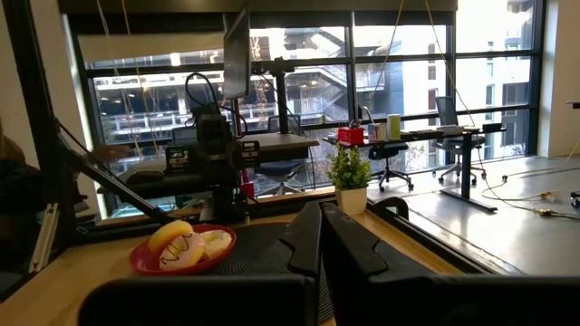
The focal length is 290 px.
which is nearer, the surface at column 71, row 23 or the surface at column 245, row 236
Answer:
the surface at column 245, row 236
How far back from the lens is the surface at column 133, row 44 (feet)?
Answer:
about 9.5 feet
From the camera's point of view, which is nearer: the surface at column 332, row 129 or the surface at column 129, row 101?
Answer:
the surface at column 129, row 101
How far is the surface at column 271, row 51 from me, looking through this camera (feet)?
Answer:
about 10.6 feet
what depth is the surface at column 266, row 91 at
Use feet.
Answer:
about 10.2 feet
